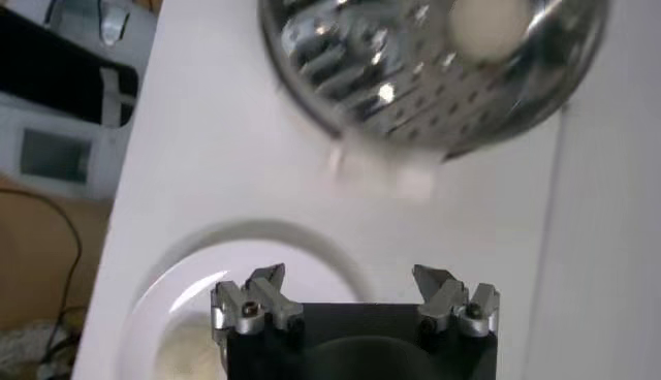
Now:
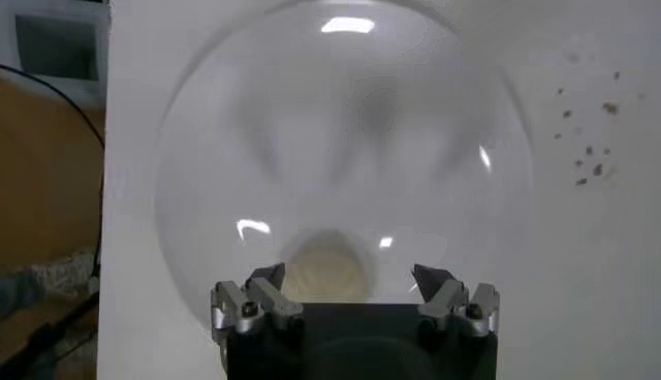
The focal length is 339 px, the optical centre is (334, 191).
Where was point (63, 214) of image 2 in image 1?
[20, 288]
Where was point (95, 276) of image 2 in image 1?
[43, 364]
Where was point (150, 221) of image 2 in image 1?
[110, 363]
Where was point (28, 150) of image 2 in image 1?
[0, 226]
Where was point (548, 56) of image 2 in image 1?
[394, 268]
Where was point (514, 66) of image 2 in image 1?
[371, 273]
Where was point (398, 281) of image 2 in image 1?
out of view
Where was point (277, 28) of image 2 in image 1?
[216, 246]
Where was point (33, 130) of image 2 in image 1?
[10, 208]
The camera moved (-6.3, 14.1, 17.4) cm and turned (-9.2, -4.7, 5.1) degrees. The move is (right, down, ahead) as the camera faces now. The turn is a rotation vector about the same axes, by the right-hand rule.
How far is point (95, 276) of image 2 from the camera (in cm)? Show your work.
Match in image 1: (43, 364)
Lens distortion: small
With the camera's turn undone = (43, 364) rotated by (9.2, 4.7, -5.1) degrees = (117, 313)
Shift in y = 313 − 276 = 37 px
Pixels from centre = 313 − 191 = 122 px
Depth = (focal length × move down − pixels from centre × move ahead) / shift = (339 × 14.1 − 122 × 17.4) / 37 = (4779.9 − 2122.8) / 37 = 2657.1 / 37 = 71.8 cm
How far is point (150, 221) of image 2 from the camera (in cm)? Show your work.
Match in image 1: (110, 363)
Lens distortion: small
With the camera's turn undone = (110, 363) rotated by (9.2, 4.7, -5.1) degrees = (173, 309)
Shift in y = 309 − 221 = 88 px
Pixels from centre = 309 − 191 = 118 px
Depth = (focal length × move down − pixels from centre × move ahead) / shift = (339 × 14.1 − 118 × 17.4) / 88 = (4779.9 − 2053.2) / 88 = 2726.7 / 88 = 31.0 cm
